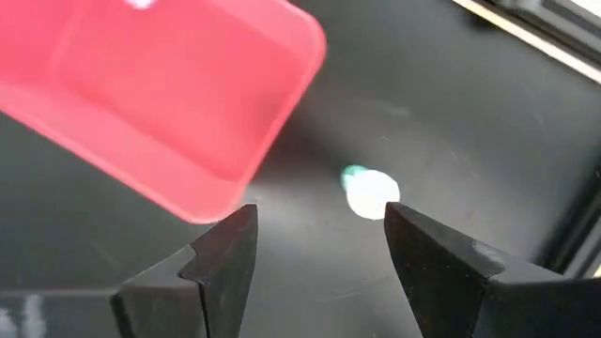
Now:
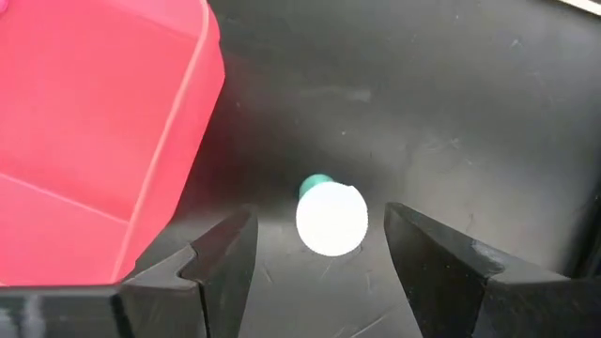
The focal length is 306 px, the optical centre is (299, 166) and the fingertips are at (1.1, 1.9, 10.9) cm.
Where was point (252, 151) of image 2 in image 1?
[310, 140]
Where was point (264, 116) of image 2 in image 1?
[324, 116]
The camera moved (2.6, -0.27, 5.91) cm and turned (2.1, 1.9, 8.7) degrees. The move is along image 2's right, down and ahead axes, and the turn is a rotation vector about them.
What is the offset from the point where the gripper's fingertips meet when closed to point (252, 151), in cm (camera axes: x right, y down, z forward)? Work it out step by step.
Same point in image 1: (310, 140)
Lens distortion: small
With the camera's turn undone = (310, 140) rotated by (-2.1, -1.9, -8.7) degrees = (297, 151)
Shift in x = 297 - 252 = 45 px
Pixels from centre = 297 - 299 = -2 px
Depth = (focal length * move right - pixels from centre * move ahead) / shift = (306 * 2.6 - (-2) * 5.91) / 45 = (795.6 - (-11.82)) / 45 = 807.42 / 45 = 17.9 cm
Right of the camera = (x - centre x) * depth / focal length = (252 - 299) * 17.9 / 306 = -2.7 cm
Down from the camera = (y - centre y) * depth / focal length = (151 - 166) * 17.9 / 306 = -0.9 cm
Offset = (right, down, depth) - fingertips = (-2.7, -0.9, 17.9) - (1.1, 1.9, 10.9) = (-3.8, -2.8, 7.0) cm
Would the fingertips close on that exact spot? no
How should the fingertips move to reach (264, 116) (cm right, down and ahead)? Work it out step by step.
Same point in image 1: (324, 116)
Lens distortion: small
With the camera's turn undone = (324, 116) rotated by (-2.1, -1.9, -8.7) degrees = (307, 125)
Shift in x = 307 - 264 = 43 px
Pixels from centre = 307 - 299 = 8 px
Depth = (focal length * move right - pixels from centre * move ahead) / shift = (306 * 2.6 - 8 * 5.91) / 43 = (795.6 - 47.28) / 43 = 748.32 / 43 = 17.4 cm
Right of the camera = (x - centre x) * depth / focal length = (264 - 299) * 17.4 / 306 = -2.0 cm
Down from the camera = (y - centre y) * depth / focal length = (116 - 166) * 17.4 / 306 = -2.8 cm
Offset = (right, down, depth) - fingertips = (-2.0, -2.8, 17.4) - (1.1, 1.9, 10.9) = (-3.1, -4.7, 6.5) cm
Would the fingertips close on that exact spot? no
